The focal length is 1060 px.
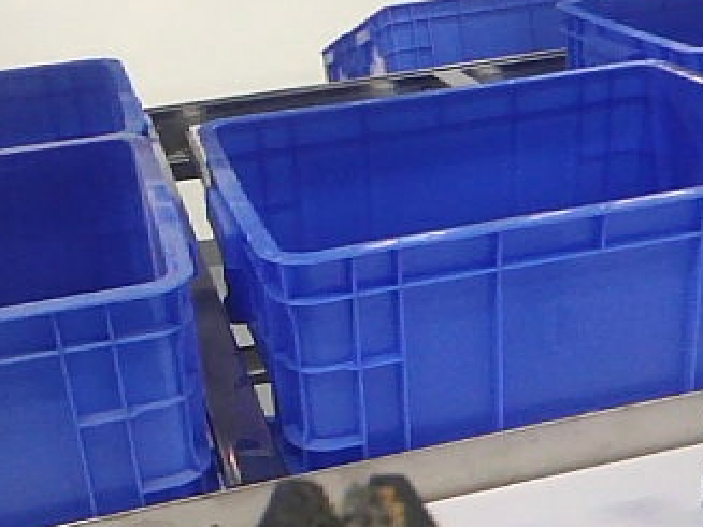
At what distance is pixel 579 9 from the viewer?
1182 millimetres

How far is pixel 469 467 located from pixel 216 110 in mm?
848

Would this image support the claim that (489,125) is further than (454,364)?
Yes

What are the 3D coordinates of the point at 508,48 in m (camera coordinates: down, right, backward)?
(-0.363, 0.265, -1.819)

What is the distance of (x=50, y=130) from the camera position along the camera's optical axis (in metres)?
1.076

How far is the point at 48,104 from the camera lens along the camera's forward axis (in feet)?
3.514

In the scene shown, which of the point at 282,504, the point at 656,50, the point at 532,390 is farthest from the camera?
the point at 656,50

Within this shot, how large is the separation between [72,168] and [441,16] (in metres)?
1.097

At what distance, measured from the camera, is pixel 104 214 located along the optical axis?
860 mm

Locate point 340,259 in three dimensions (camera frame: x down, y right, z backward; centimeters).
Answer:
(-0.2, -0.6, -60.5)

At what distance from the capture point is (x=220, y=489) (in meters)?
0.650

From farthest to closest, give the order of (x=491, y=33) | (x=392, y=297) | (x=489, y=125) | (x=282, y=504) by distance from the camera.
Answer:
(x=491, y=33) → (x=489, y=125) → (x=392, y=297) → (x=282, y=504)

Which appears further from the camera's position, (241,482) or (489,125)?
(489,125)

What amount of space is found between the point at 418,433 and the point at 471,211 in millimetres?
306

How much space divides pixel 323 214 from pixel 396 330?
0.271 metres

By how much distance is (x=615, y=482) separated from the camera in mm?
673

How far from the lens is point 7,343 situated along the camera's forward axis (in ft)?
1.870

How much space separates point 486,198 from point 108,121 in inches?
16.07

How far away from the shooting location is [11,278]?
2.815 ft

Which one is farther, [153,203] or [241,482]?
[153,203]

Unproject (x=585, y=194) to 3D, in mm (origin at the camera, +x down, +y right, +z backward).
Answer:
(-62, 211, -961)

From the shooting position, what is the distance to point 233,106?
141.8cm

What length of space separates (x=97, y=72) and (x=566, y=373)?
0.614m
